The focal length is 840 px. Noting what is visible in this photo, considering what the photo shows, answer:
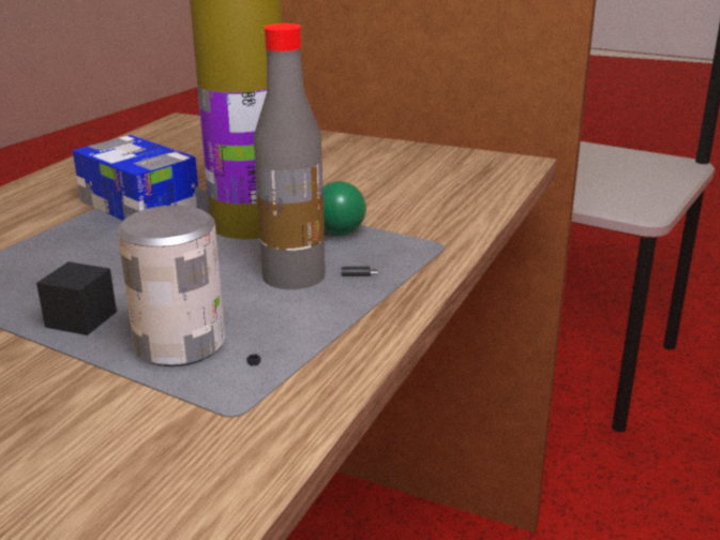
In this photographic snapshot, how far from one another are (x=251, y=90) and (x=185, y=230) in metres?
0.241

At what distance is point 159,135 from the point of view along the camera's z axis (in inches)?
48.18

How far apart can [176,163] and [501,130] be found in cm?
50.8

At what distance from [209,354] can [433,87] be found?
2.270ft

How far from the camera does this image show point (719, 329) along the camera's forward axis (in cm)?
210.9

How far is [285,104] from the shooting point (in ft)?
2.329

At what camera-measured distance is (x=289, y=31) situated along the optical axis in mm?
689

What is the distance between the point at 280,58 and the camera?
69.7 centimetres

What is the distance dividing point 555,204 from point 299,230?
22.86 inches

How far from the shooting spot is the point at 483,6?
3.772 ft

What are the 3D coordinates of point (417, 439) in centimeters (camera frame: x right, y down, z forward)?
(10.2, 30.3, 150.7)

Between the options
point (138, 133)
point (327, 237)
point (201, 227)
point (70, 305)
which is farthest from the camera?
point (138, 133)

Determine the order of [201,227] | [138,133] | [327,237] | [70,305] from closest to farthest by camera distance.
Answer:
[201,227] → [70,305] → [327,237] → [138,133]

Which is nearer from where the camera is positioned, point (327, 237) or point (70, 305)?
point (70, 305)

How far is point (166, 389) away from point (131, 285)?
0.272 ft

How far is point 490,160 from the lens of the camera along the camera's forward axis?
110.5cm

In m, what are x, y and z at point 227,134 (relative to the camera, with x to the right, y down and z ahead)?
(-0.131, -0.134, 0.830)

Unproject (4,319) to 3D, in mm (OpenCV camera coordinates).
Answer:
(-311, 44, 726)

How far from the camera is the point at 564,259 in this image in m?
1.250

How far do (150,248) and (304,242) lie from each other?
181mm

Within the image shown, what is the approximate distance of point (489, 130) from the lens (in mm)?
1217

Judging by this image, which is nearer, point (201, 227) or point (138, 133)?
point (201, 227)
